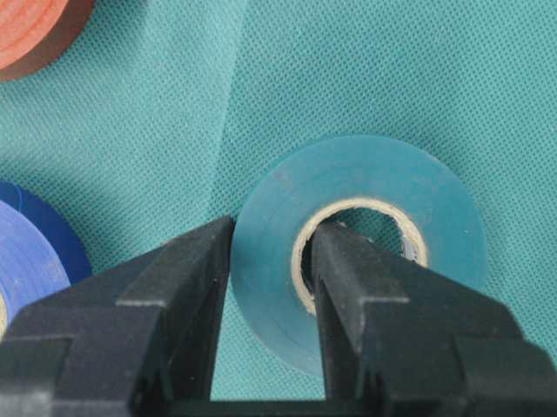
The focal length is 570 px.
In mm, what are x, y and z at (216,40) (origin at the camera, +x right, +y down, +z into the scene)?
(-17, -50, 158)

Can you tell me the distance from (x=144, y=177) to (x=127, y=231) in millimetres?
17

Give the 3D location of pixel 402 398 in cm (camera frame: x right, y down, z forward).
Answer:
(1.7, 2.4, 7.6)

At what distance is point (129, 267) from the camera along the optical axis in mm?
110

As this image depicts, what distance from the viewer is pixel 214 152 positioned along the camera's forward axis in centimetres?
16.3

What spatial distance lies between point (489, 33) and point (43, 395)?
14.4 cm

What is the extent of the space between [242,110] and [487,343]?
0.10 metres

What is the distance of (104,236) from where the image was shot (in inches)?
6.59

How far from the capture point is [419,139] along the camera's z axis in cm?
16.3

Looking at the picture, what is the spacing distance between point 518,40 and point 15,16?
13.4 centimetres

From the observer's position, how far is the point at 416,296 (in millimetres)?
93

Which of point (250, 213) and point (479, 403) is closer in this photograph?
point (479, 403)

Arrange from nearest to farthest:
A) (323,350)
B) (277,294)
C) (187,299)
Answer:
(187,299)
(323,350)
(277,294)

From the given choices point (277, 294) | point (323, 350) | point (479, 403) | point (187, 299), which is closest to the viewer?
point (479, 403)

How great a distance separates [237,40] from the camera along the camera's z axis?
15.8 centimetres

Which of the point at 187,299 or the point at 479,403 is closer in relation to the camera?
the point at 479,403

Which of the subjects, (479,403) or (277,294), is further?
(277,294)

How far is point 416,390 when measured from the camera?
7.7 cm

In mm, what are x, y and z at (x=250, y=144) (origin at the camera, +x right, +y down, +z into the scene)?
(-8, -21, 163)

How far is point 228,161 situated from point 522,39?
0.09 meters

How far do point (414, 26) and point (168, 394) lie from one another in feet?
0.39

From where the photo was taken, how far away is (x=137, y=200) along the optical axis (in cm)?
16.6

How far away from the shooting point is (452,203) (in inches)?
5.82
